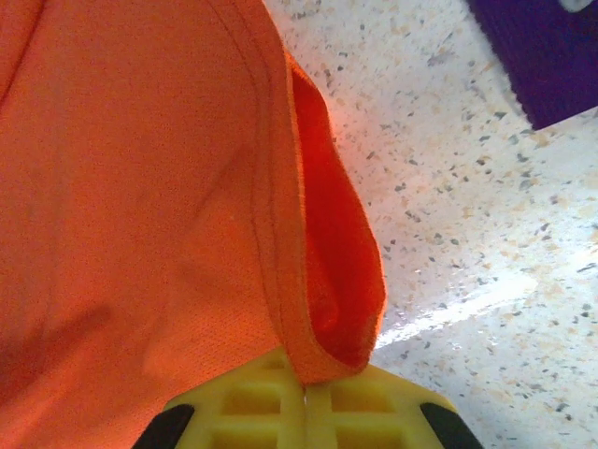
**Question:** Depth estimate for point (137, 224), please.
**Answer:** 0.153 m

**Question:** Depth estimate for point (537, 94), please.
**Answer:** 0.092 m

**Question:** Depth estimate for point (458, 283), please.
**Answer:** 0.120 m

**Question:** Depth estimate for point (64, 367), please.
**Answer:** 0.189 m

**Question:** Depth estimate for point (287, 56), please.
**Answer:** 0.104 m

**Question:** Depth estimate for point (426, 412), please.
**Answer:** 0.060 m

